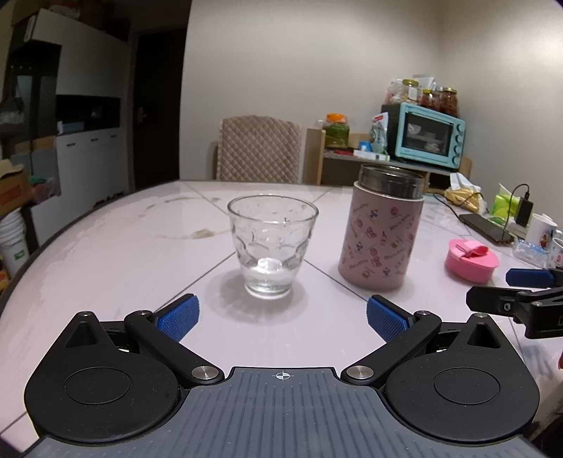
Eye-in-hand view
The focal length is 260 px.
What's the additional depth of the point at 116,160 compared with the point at 277,254 (metres)? Tell me briefly.
=> That's about 2.17 m.
Depth-wise, the point at 158,305 or the point at 199,144: which comes first? Tell me briefly.
=> The point at 158,305 is nearer the lens.
The point at 237,150 nearer to the lens than the point at 190,183?
=> No.
From where this photo was taken, how far away is the point at 306,124 (metres)? Tell me briefly.
=> I'd say 1.38 m.
Give the 3D distance separating the point at 237,150 and the point at 116,160. Use metres. Tell me briefly.
=> They're about 1.96 m apart.
